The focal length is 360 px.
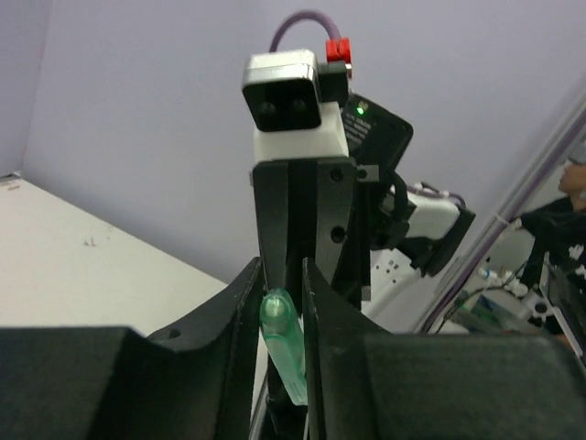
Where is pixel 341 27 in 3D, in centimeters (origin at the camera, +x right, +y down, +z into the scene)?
(7.9, -36.3, 66.0)

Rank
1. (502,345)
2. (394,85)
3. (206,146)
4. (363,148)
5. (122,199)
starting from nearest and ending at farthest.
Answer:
(502,345) → (363,148) → (394,85) → (206,146) → (122,199)

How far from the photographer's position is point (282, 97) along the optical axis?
0.20 metres

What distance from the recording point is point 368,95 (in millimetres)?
692

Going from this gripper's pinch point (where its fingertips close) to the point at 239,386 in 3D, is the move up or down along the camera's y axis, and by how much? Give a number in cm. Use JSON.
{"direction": "down", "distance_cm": 1.7}

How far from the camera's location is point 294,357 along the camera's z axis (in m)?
0.14

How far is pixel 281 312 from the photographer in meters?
0.13

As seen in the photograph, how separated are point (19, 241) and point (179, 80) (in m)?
0.44

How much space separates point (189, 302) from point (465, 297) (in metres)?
0.60

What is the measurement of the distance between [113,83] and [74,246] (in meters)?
0.36

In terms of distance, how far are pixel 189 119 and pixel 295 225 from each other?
0.65 metres

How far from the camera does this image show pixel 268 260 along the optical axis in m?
0.19

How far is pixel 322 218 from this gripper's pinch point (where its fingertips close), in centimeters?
5.6

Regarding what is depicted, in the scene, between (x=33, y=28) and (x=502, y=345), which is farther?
(x=33, y=28)

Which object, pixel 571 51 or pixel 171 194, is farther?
pixel 171 194

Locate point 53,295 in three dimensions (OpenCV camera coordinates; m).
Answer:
(-0.414, 0.123, 0.596)

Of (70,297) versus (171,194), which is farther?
(171,194)

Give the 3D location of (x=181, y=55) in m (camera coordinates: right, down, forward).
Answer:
(-0.242, -0.346, 0.732)

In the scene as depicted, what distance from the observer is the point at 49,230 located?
0.72m

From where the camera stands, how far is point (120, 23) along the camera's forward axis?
2.397ft

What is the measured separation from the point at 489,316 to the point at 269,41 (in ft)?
4.05

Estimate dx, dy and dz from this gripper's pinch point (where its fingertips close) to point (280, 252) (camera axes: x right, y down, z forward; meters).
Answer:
(-0.001, -0.009, 0.042)

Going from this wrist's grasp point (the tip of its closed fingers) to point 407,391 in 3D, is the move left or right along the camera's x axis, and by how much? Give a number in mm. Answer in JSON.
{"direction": "right", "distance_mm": 18}

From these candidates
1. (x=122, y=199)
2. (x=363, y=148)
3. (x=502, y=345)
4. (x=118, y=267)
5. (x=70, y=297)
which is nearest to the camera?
(x=502, y=345)

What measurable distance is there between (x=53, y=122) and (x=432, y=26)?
84.1 centimetres

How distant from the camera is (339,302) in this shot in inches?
3.80

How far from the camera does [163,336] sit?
0.07 metres
